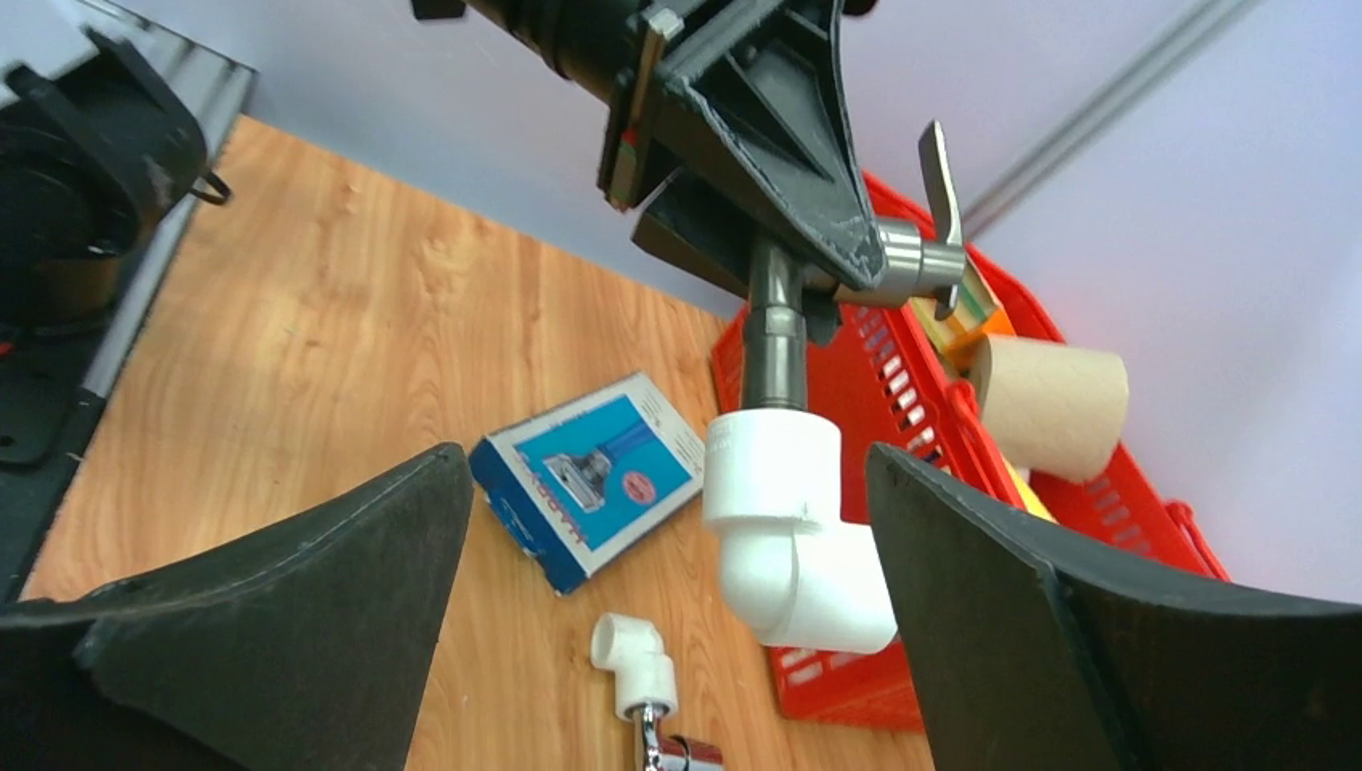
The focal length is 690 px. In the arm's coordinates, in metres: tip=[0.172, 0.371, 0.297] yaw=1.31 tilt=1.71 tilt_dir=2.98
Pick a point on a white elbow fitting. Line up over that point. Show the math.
White elbow fitting: pixel (802, 574)
Spot straight below the gripper: below the picture
Offset right in the picture ≈ 0.049 m
Offset up in the picture ≈ -0.006 m (as if seen from straight overhead; perspective puts the point's pixel above the landing spot)
Picture right, in the arm's axes = (cos(yaw), sin(yaw)) = (cos(1.31), sin(1.31)) = (0.258, 0.966)
Picture up, in the arm's axes = (-sin(yaw), cos(yaw)) = (-0.966, 0.258)
Move = offset right * picture right + offset up * picture up = 0.049 * (0.258, 0.966) + (-0.006) * (-0.966, 0.258) = (0.018, 0.046) m
Goal = tip + move = (0.172, 0.371) + (0.018, 0.046) = (0.190, 0.417) m
Distance to move = sqrt(0.018^2 + 0.046^2) = 0.049 m
Lined up before moving (within 0.02 m)? 0.049 >= 0.02, so no
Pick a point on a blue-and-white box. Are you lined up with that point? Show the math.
Blue-and-white box: pixel (588, 473)
Spot straight below the gripper: below the picture
Offset right in the picture ≈ 0.108 m
Offset up in the picture ≈ 0.232 m
Picture right, in the arm's axes = (cos(yaw), sin(yaw)) = (cos(1.31), sin(1.31)) = (0.258, 0.966)
Picture up, in the arm's axes = (-sin(yaw), cos(yaw)) = (-0.966, 0.258)
Move = offset right * picture right + offset up * picture up = 0.108 * (0.258, 0.966) + 0.232 * (-0.966, 0.258) = (-0.196, 0.164) m
Goal = tip + move = (0.172, 0.371) + (-0.196, 0.164) = (-0.024, 0.535) m
Distance to move = sqrt((-0.196)^2 + 0.164^2) = 0.256 m
Lined up (within 0.02 m)? 0.256 >= 0.02, so no
